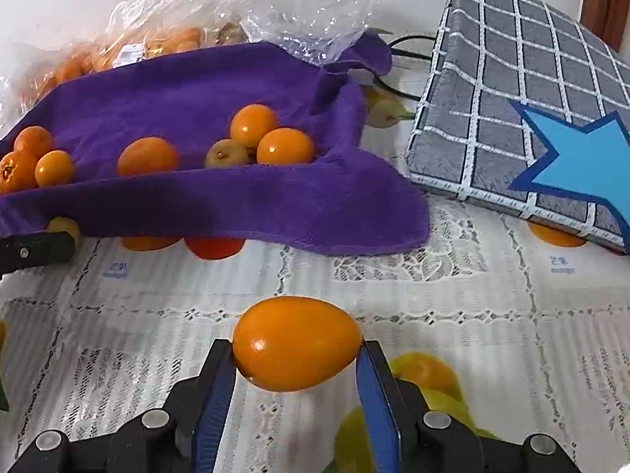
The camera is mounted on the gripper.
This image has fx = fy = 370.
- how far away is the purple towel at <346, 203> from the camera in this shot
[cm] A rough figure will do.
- Estimated at 17 centimetres.
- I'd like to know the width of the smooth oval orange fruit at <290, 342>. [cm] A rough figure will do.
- Somewhere near 4 centimetres.
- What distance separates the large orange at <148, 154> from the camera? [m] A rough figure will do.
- Close to 0.21 metres.
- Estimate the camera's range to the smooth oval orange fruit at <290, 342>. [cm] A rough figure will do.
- Approximately 11 centimetres.
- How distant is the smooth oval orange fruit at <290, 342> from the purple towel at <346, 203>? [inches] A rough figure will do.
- My estimate is 3 inches.
